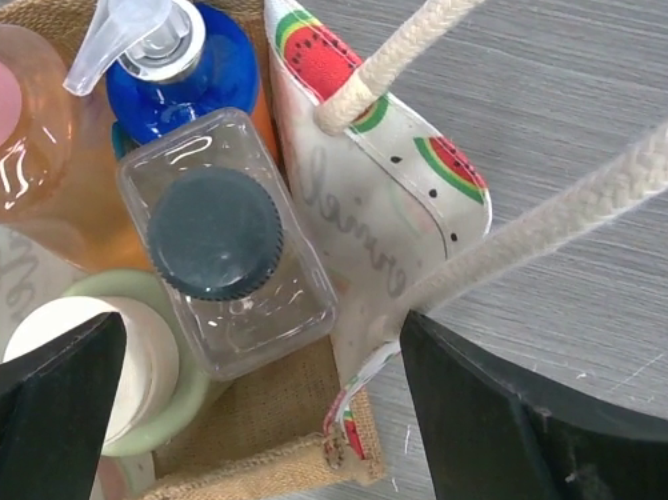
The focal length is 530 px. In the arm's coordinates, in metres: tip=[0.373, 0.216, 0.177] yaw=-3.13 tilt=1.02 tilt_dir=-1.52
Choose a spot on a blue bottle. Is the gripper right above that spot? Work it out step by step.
Blue bottle: at (176, 59)
Going straight down, the gripper lands at: (261, 324)
Gap right in the picture ≈ -0.024 m
Gap up in the picture ≈ 0.079 m
Picture right, in the arm's axes = (cos(yaw), sin(yaw)) = (cos(-3.13), sin(-3.13)) = (-1.000, -0.012)
Picture up, in the arm's axes = (-sin(yaw), cos(yaw)) = (0.012, -1.000)
Move = gap right × picture right + gap up × picture up = -0.024 × (-1.000, -0.012) + 0.079 × (0.012, -1.000) = (0.025, -0.079) m
Goal = tip + move = (0.373, 0.216) + (0.025, -0.079) = (0.398, 0.137) m
Length of the move = √(0.025² + (-0.079)²) = 0.083 m
Lined up (within 0.02 m)? 0.083 ≥ 0.02, so no
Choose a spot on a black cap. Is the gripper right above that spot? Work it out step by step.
Black cap: at (215, 226)
Going straight down, the gripper lands at: (261, 324)
Gap right in the picture ≈ -0.009 m
Gap up in the picture ≈ 0.024 m
Picture right, in the arm's axes = (cos(yaw), sin(yaw)) = (cos(-3.13), sin(-3.13)) = (-1.000, -0.012)
Picture up, in the arm's axes = (-sin(yaw), cos(yaw)) = (0.012, -1.000)
Move = gap right × picture right + gap up × picture up = -0.009 × (-1.000, -0.012) + 0.024 × (0.012, -1.000) = (0.009, -0.024) m
Goal = tip + move = (0.373, 0.216) + (0.009, -0.024) = (0.382, 0.192) m
Length of the move = √(0.009² + (-0.024)²) = 0.026 m
Lined up (within 0.02 m)? 0.026 ≥ 0.02, so no
